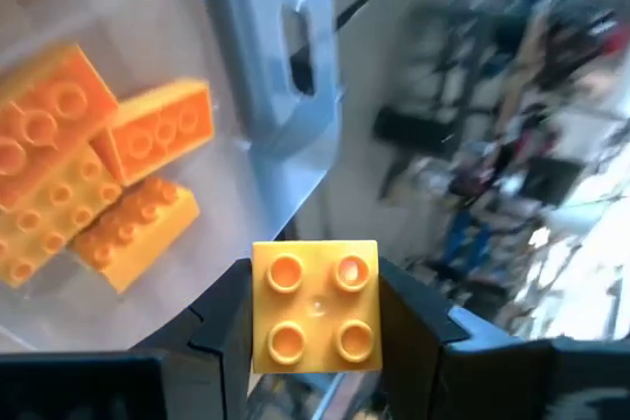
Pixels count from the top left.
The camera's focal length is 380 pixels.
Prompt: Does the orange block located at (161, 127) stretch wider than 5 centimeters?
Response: nope

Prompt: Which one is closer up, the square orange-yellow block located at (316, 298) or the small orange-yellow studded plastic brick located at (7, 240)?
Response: square orange-yellow block

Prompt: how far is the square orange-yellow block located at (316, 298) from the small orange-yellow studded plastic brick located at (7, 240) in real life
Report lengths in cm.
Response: 13.5

